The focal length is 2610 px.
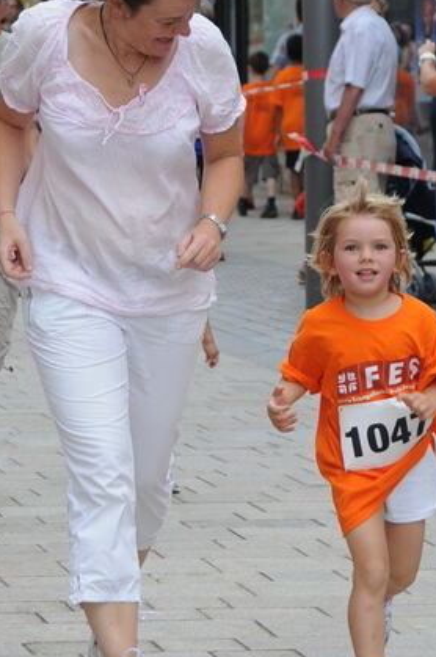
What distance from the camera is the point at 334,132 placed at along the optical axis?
47.9ft

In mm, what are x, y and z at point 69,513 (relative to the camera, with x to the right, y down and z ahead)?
(-329, 410, 5797)

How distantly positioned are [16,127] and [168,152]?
0.39 meters

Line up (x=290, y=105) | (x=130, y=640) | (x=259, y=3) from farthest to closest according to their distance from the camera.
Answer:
(x=259, y=3), (x=290, y=105), (x=130, y=640)

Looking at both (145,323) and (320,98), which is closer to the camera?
(145,323)

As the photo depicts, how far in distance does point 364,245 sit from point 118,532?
831mm

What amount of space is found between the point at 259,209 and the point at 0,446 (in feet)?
52.4

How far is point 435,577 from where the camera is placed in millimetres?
7470

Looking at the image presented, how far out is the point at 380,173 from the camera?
14.8 meters

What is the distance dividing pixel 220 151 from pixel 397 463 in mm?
821

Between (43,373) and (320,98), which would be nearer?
(43,373)

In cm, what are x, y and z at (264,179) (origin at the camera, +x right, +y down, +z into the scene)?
(47, -152, 2665)

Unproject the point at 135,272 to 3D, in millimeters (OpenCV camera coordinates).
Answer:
(-184, -126, 5846)

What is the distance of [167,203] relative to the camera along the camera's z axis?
5.82m

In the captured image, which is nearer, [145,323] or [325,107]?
[145,323]

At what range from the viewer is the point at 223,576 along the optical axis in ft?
24.6

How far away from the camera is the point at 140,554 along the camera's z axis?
6282mm

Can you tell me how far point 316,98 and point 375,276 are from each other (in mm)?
8980

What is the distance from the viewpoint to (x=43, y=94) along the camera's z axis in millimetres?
5826

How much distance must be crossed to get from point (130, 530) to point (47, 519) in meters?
2.81

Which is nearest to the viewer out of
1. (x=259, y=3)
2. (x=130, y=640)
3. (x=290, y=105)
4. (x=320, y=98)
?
(x=130, y=640)

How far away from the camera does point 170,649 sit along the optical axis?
6.57 m

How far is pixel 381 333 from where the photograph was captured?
581cm
